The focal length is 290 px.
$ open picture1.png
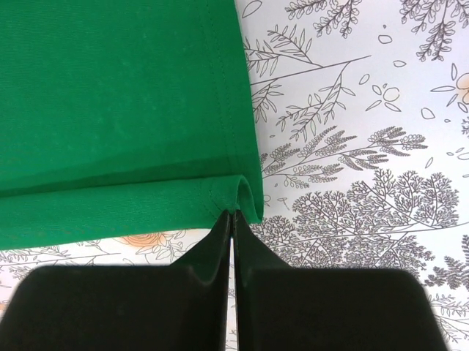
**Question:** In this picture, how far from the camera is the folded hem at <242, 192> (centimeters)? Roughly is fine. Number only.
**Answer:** 17

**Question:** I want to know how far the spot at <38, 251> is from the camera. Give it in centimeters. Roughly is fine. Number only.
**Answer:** 25

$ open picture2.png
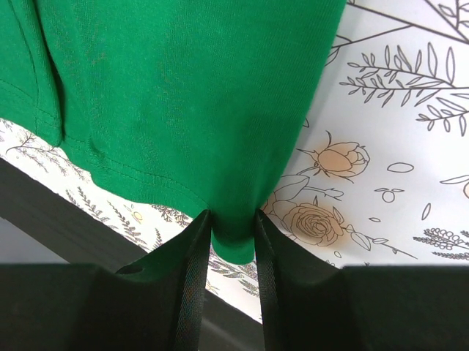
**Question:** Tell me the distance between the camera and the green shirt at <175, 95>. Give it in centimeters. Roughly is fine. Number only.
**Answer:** 12

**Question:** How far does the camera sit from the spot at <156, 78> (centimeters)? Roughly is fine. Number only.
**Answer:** 12

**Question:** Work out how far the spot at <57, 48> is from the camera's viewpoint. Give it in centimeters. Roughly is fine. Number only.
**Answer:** 13

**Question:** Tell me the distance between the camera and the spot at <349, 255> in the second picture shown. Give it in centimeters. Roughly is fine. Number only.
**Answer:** 14

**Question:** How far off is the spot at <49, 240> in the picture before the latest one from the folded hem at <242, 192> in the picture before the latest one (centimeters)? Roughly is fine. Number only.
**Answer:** 14

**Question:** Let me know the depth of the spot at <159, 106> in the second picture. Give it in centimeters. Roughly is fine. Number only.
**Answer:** 13

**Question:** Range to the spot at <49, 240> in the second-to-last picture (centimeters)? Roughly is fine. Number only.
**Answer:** 20

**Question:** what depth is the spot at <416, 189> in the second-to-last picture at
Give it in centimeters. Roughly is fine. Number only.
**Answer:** 18

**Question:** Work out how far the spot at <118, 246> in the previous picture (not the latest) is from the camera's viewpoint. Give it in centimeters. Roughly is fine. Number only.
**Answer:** 24

